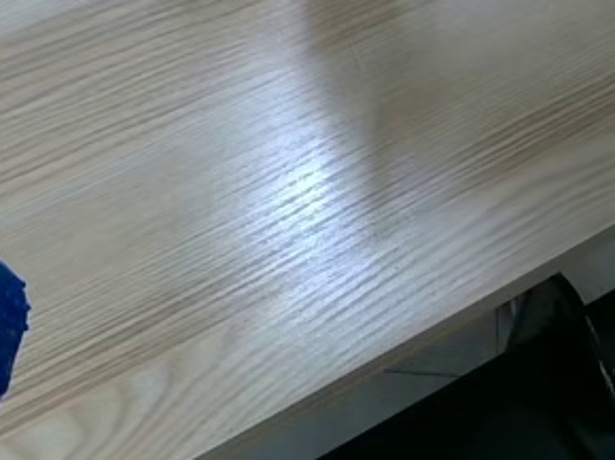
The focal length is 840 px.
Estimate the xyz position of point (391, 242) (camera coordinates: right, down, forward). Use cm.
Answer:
(2.9, 0.5, 29.4)

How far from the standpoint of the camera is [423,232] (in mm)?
296

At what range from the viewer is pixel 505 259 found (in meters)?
0.290

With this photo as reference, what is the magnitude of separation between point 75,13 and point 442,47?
0.507 ft

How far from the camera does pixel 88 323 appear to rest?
0.279 metres

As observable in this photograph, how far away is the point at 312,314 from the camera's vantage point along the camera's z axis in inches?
11.01

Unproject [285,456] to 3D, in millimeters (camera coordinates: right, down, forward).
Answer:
(-26, 269, 979)

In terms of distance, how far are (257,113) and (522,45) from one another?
111mm

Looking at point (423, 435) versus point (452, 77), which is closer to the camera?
point (452, 77)

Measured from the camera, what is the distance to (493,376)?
0.511 meters

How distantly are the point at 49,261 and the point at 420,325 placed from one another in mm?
131

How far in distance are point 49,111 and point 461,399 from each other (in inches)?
11.97

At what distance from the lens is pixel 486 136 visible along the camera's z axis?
12.50 inches

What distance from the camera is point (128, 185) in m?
0.307

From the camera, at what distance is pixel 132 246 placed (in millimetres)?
294

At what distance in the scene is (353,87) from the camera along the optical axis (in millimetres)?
331

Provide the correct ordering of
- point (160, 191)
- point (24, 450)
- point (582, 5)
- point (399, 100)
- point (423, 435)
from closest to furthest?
point (24, 450)
point (160, 191)
point (399, 100)
point (582, 5)
point (423, 435)

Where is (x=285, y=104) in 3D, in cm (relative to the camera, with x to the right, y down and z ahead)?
(-0.9, -4.8, 32.7)

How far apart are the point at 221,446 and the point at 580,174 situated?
16.2 cm

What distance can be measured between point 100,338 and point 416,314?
10.6 cm

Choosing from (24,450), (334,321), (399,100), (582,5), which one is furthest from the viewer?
(582,5)

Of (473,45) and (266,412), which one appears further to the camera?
(473,45)

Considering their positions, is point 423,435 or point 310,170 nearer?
point 310,170
